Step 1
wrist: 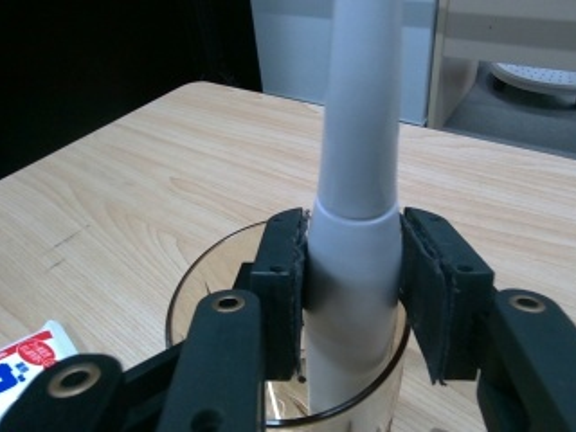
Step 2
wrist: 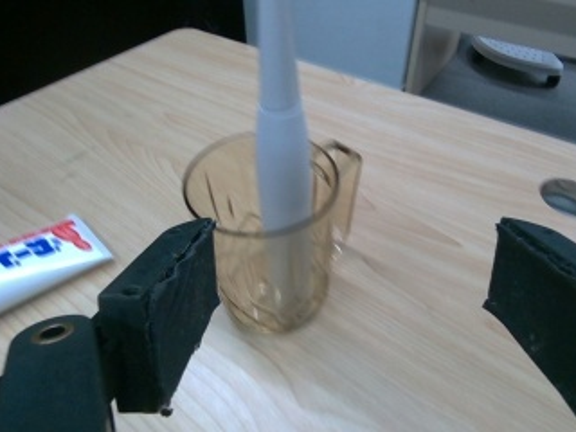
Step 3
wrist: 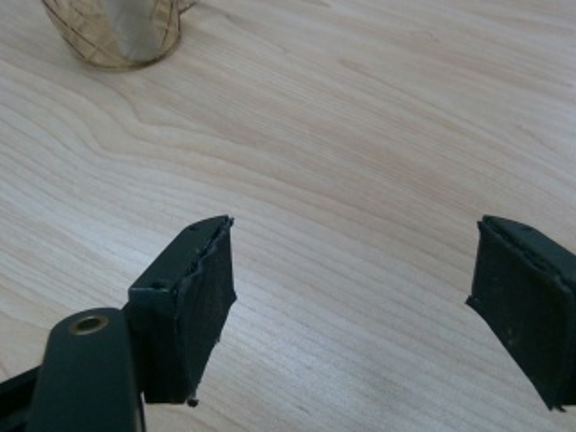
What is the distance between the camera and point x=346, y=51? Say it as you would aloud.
Twenty-six centimetres
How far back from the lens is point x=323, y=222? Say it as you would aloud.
Nineteen centimetres
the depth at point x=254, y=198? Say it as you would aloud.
Twenty centimetres
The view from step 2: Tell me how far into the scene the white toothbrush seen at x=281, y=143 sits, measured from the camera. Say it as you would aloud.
Fifteen centimetres
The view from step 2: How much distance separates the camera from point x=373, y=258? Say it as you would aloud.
Twenty-eight centimetres
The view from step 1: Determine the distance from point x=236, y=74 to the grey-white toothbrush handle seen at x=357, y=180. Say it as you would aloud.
One hundred sixty-one centimetres
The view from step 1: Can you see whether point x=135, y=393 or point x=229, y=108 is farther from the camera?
Point x=229, y=108
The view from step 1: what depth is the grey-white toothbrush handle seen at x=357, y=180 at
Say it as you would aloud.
Eight centimetres
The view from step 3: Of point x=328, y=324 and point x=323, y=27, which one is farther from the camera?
Point x=323, y=27
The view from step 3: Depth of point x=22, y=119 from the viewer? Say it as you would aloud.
Twenty-three centimetres
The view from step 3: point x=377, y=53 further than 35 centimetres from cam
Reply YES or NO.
NO
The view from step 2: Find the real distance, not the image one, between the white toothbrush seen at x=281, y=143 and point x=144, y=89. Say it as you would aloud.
Thirty-seven centimetres
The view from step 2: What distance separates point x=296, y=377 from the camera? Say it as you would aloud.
Twenty-three centimetres
